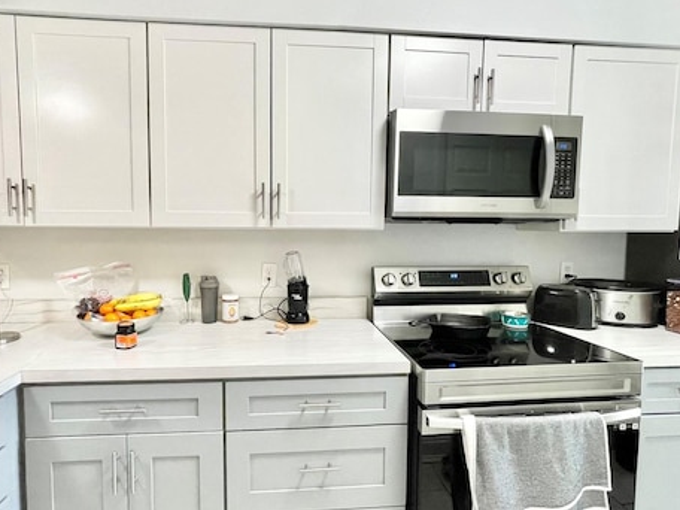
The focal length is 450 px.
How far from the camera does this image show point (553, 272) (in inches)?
92.4

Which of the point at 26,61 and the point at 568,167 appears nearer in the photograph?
the point at 26,61

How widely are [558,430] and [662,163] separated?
4.10ft

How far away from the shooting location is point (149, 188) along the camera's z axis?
1682 mm

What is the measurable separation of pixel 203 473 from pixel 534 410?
3.64 feet

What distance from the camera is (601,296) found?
2135 mm

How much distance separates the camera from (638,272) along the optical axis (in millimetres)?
2344

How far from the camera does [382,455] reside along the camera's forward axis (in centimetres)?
156

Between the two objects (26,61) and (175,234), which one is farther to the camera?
(175,234)

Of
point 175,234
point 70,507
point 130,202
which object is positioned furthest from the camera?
point 175,234

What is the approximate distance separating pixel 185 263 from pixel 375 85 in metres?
1.12

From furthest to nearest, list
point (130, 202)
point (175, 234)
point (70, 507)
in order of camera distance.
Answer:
point (175, 234) > point (130, 202) > point (70, 507)

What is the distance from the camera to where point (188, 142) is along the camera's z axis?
168 cm

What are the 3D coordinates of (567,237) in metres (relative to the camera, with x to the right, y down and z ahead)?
(1.13, -0.09, 2.35)

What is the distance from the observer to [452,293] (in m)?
2.14

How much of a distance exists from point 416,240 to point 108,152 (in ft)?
4.54

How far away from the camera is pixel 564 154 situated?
1.84 meters

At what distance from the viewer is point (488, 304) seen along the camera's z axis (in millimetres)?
2165

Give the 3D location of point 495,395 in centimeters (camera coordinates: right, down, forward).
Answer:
(50, 46, 152)

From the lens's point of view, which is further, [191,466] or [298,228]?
[298,228]

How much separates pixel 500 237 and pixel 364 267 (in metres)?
0.69

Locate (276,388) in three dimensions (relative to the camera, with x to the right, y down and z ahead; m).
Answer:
(-0.21, 0.44, 1.48)

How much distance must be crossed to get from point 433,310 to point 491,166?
2.26 ft
